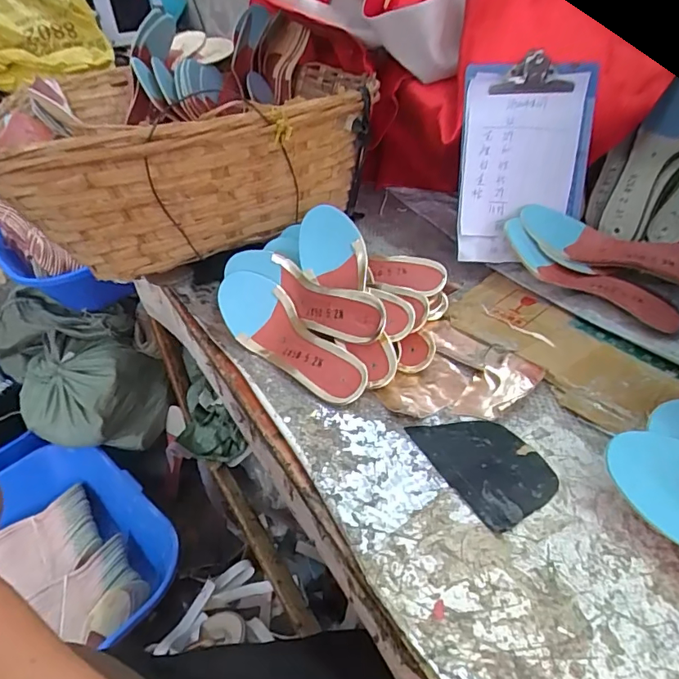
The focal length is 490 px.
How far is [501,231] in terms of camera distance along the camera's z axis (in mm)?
572

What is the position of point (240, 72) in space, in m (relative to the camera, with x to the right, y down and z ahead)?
(-0.182, -0.490, 0.896)

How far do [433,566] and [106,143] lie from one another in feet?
1.480

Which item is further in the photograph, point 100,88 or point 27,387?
point 27,387

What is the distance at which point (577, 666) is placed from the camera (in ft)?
0.936

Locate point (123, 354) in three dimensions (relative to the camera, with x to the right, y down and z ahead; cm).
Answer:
(-51.7, 3.6, 117.1)

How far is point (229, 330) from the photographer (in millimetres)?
538

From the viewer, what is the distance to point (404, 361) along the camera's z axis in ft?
1.591

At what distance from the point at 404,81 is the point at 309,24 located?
0.621ft

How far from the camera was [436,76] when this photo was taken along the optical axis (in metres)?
0.637

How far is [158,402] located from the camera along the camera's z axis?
1.201 metres

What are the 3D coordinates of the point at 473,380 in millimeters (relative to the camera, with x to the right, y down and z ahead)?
(128, 40, 467)

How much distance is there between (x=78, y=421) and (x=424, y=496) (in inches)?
38.13

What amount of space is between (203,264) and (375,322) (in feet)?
0.984

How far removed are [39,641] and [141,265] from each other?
1.306ft

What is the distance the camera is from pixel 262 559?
946mm

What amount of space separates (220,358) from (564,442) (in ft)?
1.111

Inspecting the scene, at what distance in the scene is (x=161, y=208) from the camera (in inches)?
20.47

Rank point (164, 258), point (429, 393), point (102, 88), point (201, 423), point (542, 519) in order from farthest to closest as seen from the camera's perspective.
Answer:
point (201, 423) → point (102, 88) → point (164, 258) → point (429, 393) → point (542, 519)

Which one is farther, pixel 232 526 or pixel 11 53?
pixel 11 53

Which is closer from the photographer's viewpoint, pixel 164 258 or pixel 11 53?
pixel 164 258

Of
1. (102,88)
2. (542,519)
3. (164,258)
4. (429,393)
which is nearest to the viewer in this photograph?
(542,519)

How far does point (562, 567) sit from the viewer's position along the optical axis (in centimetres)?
33.0
